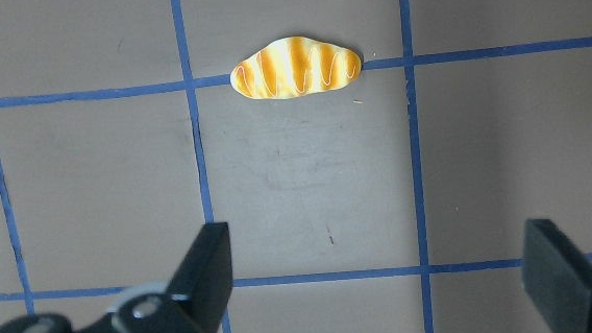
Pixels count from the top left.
What is the two-direction offset between the gripper axis and the toy bread roll near column 295, row 66? Answer in a sentence.
The lateral and vertical move bringing the gripper in line with the toy bread roll near column 295, row 66 is 6.6 centimetres to the left and 1.4 centimetres up.
How far forward of the tool tip is the toy bread roll near column 295, row 66, along the tool axis? Answer in a sentence.
For the fingertips to be even with the toy bread roll near column 295, row 66, the arm must advance 34.1 centimetres.
